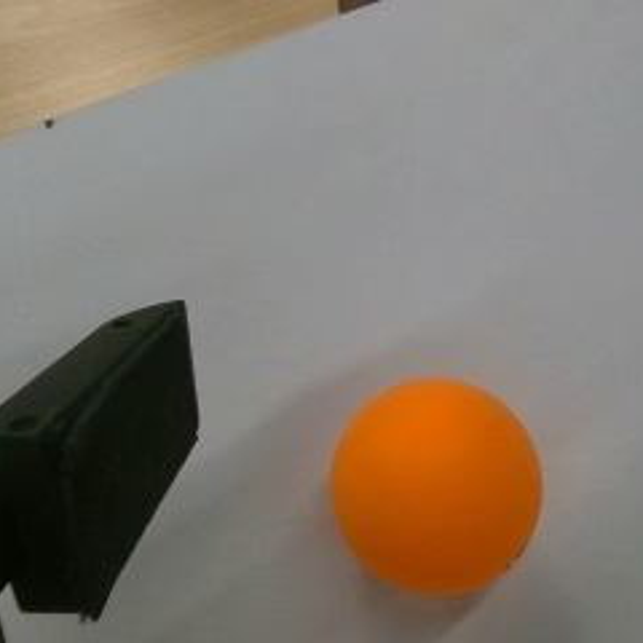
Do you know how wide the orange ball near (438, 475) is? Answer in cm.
Around 3.7 cm
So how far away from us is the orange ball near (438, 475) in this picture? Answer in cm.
Around 9.9 cm
